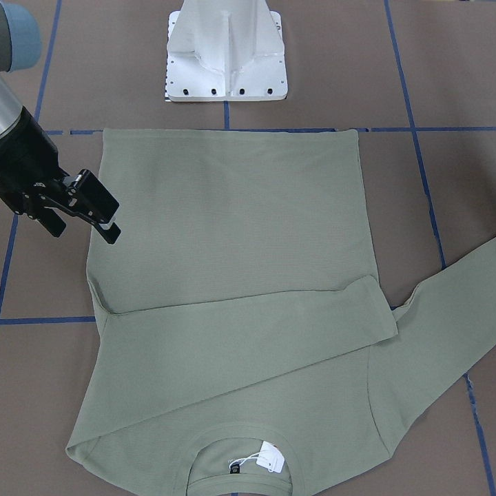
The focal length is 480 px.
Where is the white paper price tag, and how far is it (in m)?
(270, 457), 0.738 m
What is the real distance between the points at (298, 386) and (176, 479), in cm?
23.5
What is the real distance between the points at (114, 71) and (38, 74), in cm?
15.9
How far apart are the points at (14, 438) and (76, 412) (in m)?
0.096
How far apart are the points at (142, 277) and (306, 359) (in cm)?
32.6
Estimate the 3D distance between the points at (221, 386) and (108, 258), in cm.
30.9
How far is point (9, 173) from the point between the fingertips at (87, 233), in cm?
14.3
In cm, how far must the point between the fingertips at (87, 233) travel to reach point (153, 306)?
26.6
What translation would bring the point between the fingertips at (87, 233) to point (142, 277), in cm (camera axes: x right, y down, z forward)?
0.4, 6.8, 25.8
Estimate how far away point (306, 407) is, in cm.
77.4
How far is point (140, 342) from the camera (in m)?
0.801
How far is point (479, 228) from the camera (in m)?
0.928
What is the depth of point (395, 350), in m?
0.815
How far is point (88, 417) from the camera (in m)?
0.742
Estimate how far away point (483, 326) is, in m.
0.841
